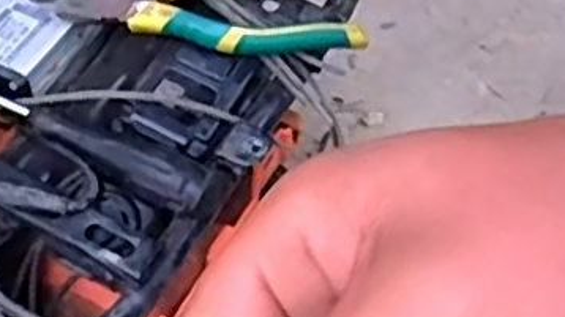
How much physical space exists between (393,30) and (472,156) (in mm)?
751

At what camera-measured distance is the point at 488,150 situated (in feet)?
0.643

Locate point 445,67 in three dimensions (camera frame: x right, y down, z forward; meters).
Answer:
(0.165, -0.092, 0.914)

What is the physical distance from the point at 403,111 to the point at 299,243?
27.70 inches

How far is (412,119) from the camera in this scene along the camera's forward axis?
89.1cm

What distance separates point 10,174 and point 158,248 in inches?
3.51

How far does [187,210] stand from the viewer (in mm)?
506

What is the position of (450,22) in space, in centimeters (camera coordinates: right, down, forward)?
(17.6, -14.2, 94.6)

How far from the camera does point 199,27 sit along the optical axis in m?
0.544

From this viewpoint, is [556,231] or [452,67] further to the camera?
[452,67]

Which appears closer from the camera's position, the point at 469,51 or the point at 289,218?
the point at 289,218

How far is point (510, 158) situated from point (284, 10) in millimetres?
387

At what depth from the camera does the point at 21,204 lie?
1.633 feet

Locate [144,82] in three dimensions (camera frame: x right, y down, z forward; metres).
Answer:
(-0.081, -0.045, 0.555)

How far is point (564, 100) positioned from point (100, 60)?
1.645 feet

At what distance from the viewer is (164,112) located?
1.781ft

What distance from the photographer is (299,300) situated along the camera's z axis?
208 millimetres

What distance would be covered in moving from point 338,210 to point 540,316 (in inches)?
1.90

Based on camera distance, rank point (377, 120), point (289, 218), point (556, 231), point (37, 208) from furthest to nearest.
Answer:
point (377, 120) > point (37, 208) > point (289, 218) > point (556, 231)

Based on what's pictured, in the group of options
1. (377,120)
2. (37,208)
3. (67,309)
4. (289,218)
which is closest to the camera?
(289,218)

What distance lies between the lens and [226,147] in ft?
1.704

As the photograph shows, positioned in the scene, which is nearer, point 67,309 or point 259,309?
point 259,309

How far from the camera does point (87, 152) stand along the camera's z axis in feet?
1.706
